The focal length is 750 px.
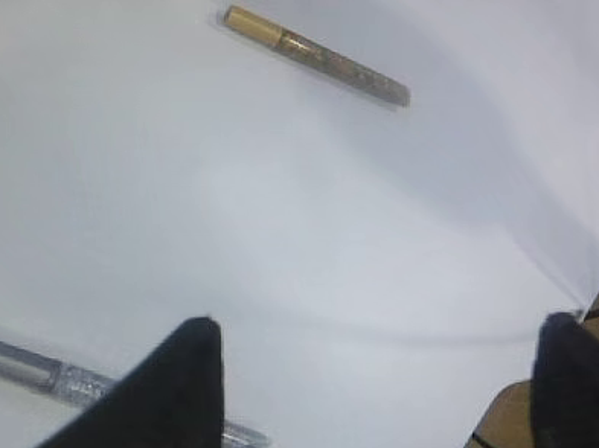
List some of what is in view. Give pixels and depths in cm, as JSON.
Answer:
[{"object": "gold glue pen", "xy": [316, 57], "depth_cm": 43.6}, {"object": "silver glitter glue pen", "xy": [48, 372], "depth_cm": 30.8}]

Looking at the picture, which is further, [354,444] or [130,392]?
[354,444]

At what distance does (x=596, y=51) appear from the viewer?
615 millimetres

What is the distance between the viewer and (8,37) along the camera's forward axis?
35.7cm

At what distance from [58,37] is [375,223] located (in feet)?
0.632

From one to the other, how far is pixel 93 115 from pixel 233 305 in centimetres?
11.3

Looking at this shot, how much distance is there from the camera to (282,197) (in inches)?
15.89

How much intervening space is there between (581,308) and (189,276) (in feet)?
0.906

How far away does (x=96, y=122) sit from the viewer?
364mm

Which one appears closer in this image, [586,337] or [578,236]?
[586,337]

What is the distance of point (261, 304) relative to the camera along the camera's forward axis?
14.78 inches

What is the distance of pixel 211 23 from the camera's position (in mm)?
418

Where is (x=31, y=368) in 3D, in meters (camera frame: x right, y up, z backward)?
(-0.102, -0.055, -0.306)

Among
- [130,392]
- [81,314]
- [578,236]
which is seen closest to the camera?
[130,392]

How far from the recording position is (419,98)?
1.585 ft

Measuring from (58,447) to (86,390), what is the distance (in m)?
0.239

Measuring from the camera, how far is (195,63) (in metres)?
0.404

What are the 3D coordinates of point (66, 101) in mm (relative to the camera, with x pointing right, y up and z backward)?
(-108, 58, -361)
